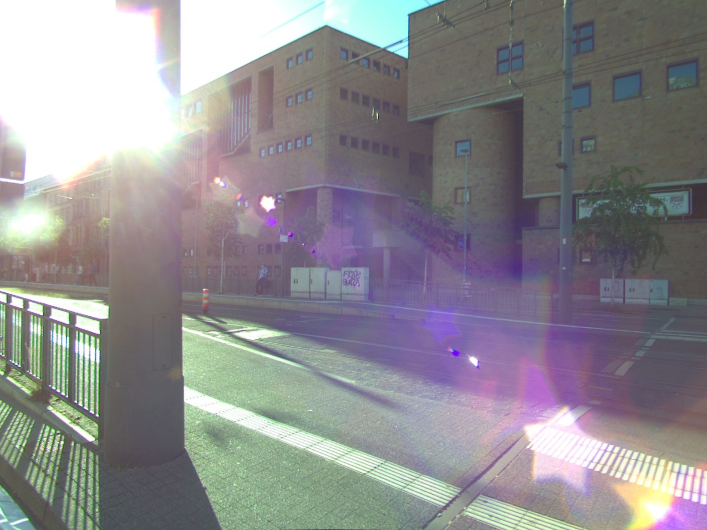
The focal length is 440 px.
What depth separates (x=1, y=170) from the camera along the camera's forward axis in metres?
5.48

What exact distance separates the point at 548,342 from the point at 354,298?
9.11 m

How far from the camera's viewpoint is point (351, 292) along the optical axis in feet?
59.1

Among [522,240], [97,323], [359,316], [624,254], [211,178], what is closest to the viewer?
[97,323]

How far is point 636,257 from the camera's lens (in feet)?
68.6

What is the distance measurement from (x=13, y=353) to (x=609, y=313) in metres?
22.6

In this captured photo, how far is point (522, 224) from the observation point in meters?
36.0

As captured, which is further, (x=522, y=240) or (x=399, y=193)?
(x=399, y=193)

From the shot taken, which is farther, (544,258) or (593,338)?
(544,258)

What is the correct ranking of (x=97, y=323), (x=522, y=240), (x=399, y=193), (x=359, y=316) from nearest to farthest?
(x=97, y=323) → (x=359, y=316) → (x=522, y=240) → (x=399, y=193)

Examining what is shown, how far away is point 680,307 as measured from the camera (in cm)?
2402

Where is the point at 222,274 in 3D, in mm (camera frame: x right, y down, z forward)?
(-13385, 964, 44504)

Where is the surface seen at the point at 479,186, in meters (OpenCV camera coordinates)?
(8.80, -5.35, 31.45)

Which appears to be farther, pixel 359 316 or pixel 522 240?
pixel 522 240

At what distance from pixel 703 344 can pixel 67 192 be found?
84.9 metres

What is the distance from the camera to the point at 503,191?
3182 cm

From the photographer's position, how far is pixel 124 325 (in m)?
9.11

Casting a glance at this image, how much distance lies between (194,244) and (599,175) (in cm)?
3816

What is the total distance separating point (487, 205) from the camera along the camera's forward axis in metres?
31.4

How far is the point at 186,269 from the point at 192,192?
942cm

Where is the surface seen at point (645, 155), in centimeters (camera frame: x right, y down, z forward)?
(1649, -604, 2571)

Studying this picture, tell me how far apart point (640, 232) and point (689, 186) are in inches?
302

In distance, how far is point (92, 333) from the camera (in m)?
8.08
